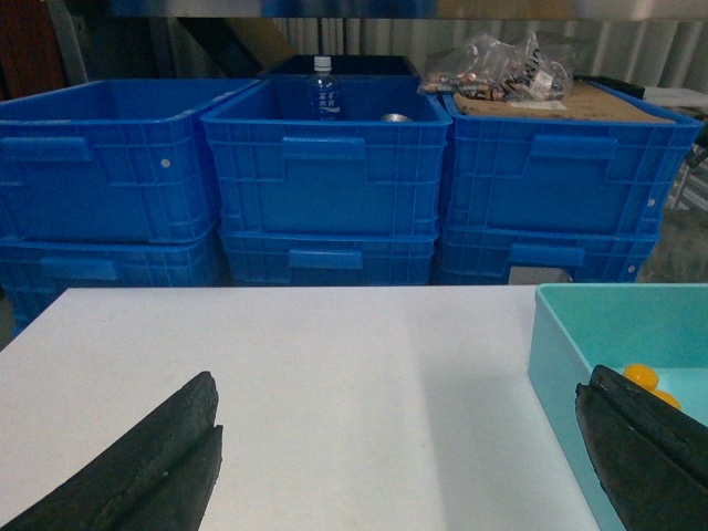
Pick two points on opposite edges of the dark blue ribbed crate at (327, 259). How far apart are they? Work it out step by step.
Real size ~ 29.6 cm
Edges: (227, 258), (430, 262)
Size in pixels = sqrt((430 - 227)**2 + (262 - 258)**2) = 203 px
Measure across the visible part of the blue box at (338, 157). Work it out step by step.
Real size ~ 29.1 cm
Edges: (215, 157), (440, 157)
Size in pixels = 440 - 215 = 225 px
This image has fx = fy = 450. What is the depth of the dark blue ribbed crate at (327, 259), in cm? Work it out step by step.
Distance from the camera = focal length * real size / size in pixels = 450 * 29.6 / 203 = 65.6 cm
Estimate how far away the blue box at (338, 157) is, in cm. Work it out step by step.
Distance from the camera = focal length * real size / size in pixels = 450 * 29.1 / 225 = 58.2 cm
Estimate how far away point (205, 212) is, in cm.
60.9
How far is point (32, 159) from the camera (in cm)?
53.4
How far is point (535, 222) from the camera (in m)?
0.65
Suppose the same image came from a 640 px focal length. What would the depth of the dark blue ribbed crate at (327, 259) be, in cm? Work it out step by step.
Distance from the camera = focal length * real size / size in pixels = 640 * 29.6 / 203 = 93.3 cm
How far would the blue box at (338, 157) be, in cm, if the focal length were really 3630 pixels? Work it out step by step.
Distance from the camera = focal length * real size / size in pixels = 3630 * 29.1 / 225 = 469.5 cm
